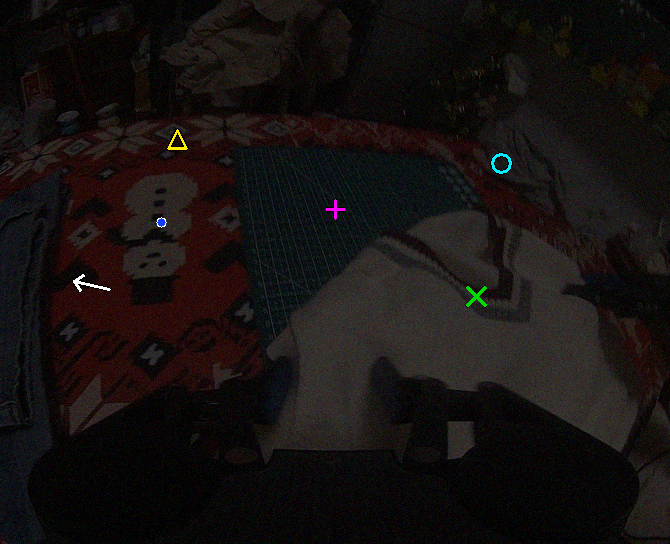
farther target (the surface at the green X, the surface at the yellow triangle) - The surface at the yellow triangle.
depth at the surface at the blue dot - 22.0 centimetres.
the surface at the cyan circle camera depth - 43.3 centimetres.
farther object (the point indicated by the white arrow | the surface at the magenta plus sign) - The surface at the magenta plus sign.
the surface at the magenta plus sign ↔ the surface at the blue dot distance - 15.2 centimetres.
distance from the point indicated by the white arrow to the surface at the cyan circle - 57.7 centimetres.
